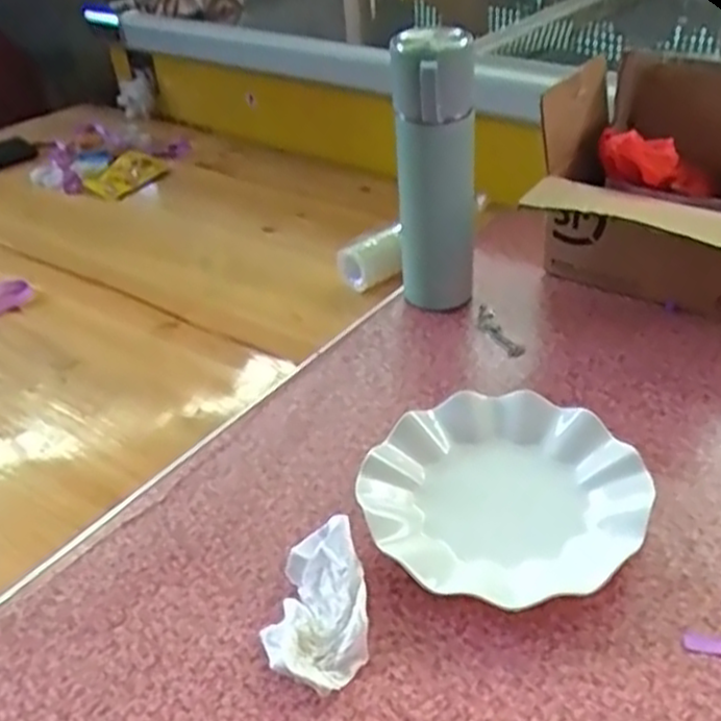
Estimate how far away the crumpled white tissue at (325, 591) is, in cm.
45.9
